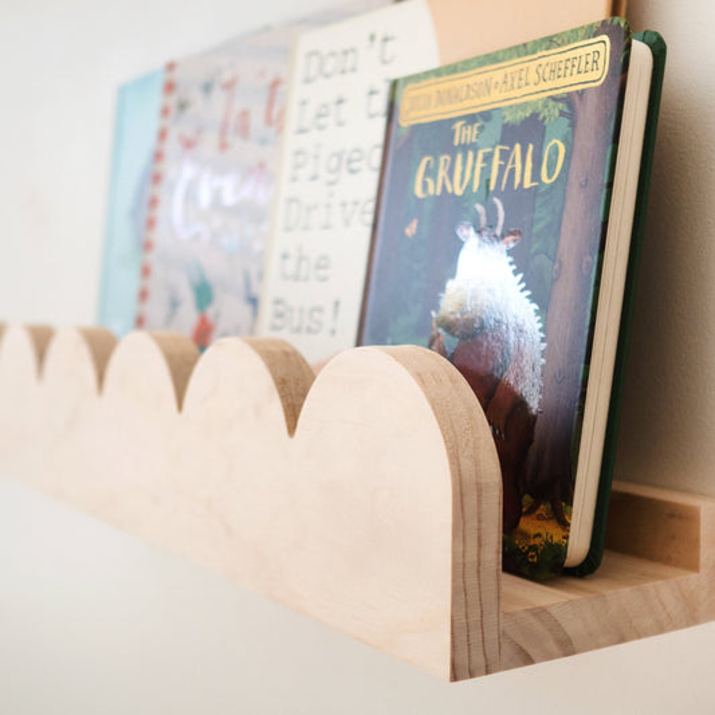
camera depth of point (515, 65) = 50.0 cm
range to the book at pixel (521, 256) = 48.8 cm
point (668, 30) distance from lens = 51.7 cm
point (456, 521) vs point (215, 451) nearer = point (456, 521)
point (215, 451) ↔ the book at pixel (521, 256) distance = 14.1 cm
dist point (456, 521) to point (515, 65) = 18.5 cm
